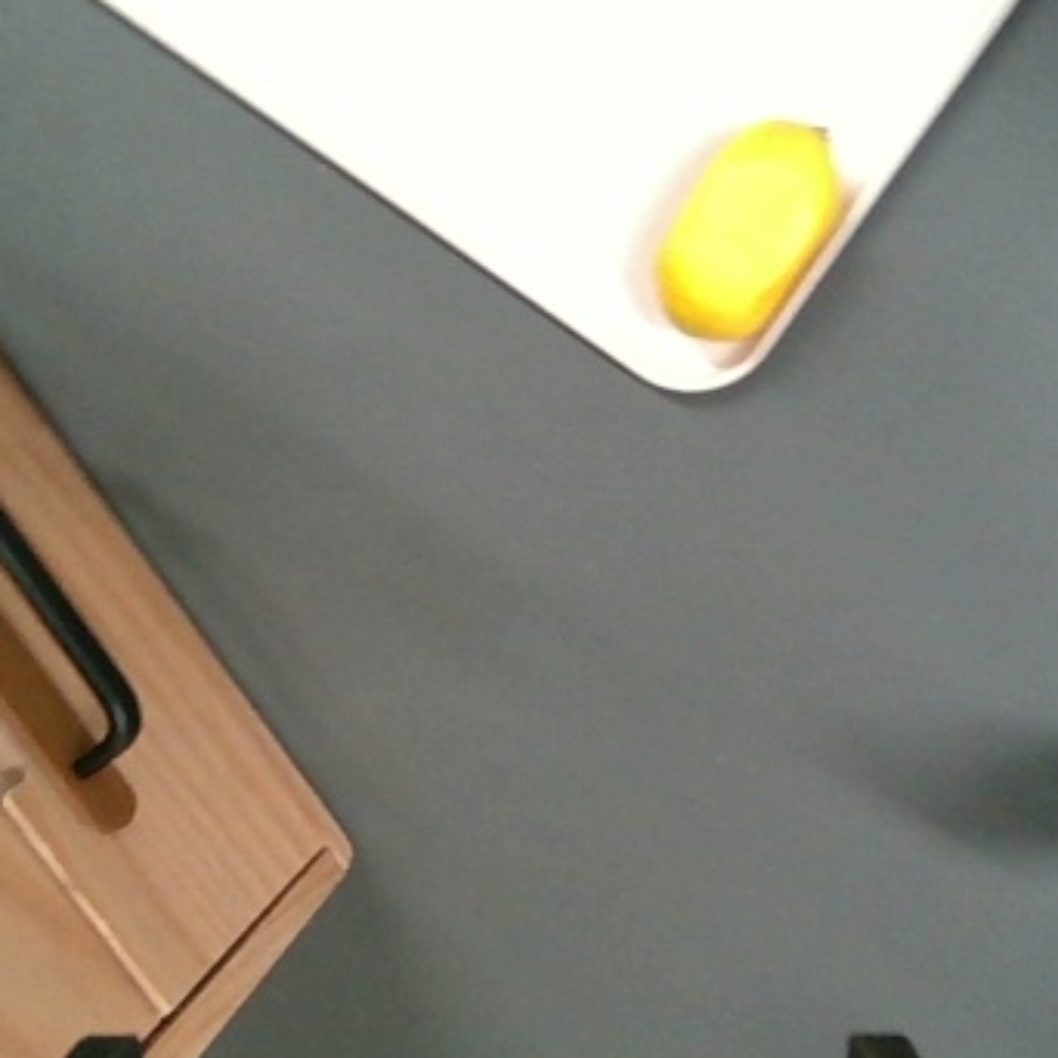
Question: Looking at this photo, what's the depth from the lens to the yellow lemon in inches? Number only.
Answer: 16.3

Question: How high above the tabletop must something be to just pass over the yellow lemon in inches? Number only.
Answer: 1.9

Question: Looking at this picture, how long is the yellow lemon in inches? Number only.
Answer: 3.2

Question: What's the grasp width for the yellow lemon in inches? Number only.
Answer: 1.9

